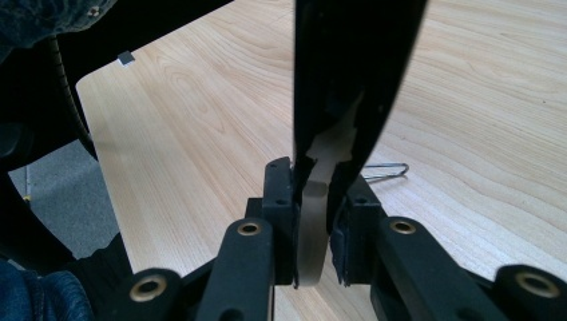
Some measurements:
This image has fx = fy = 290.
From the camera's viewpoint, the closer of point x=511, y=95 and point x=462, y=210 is point x=462, y=210.
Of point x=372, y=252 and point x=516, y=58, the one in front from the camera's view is point x=372, y=252.
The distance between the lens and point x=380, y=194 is 0.214 m.
